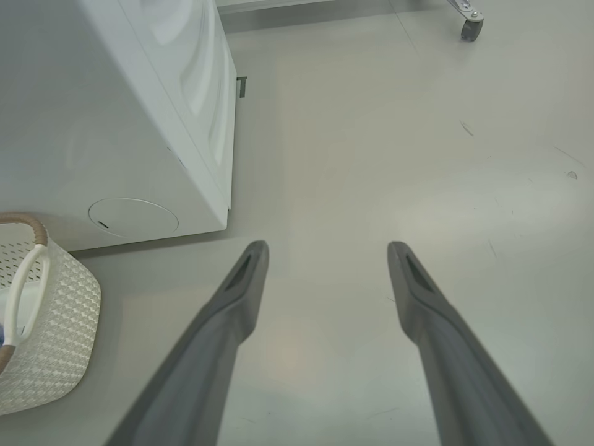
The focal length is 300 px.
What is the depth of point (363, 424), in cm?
33.1
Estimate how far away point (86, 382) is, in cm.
38.0
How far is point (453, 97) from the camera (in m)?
0.644
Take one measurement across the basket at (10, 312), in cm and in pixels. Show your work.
Real size: about 22.2 cm
Endpoints: (10, 214), (10, 412)
Size in pixels = 412 - 214 = 198 px
